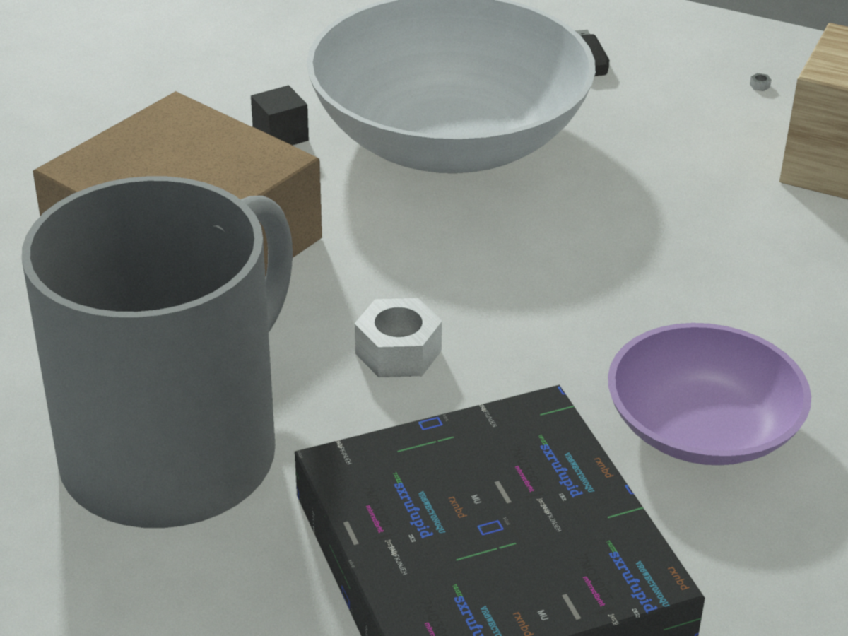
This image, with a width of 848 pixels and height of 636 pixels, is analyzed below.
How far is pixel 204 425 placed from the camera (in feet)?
1.969

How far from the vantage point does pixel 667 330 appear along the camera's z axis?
688 millimetres

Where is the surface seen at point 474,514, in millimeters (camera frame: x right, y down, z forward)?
(18, 71, 597)

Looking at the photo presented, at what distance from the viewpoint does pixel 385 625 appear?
556mm

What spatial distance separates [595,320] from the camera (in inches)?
28.58

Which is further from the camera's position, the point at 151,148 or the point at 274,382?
the point at 151,148

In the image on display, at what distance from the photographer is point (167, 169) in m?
0.733

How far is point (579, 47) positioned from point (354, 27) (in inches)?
4.60

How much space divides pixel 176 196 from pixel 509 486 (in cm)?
16.8

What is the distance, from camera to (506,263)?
2.486 ft

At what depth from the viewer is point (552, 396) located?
2.126 feet

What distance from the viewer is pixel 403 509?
0.599 m

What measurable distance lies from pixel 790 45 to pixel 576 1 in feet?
0.412

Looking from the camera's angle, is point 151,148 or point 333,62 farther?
point 333,62

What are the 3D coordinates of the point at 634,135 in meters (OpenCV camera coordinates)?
(0.108, -0.094, 0.845)

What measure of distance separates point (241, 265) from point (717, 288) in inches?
9.16
